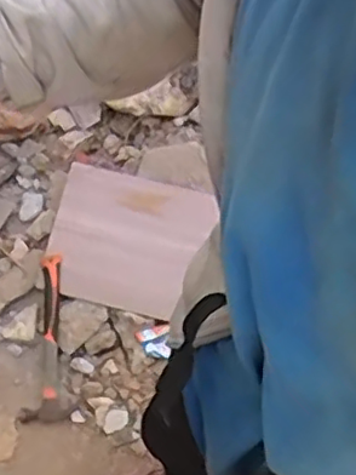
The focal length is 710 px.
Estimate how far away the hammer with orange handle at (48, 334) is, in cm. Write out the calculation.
Endpoints: (45, 255), (45, 421)
True size ~ 33.7 cm
Size in pixels = 421 - 255 = 166 px
Distance from the camera = focal length * true size / size in pixels = 710 * 33.7 / 166 = 144.1 cm
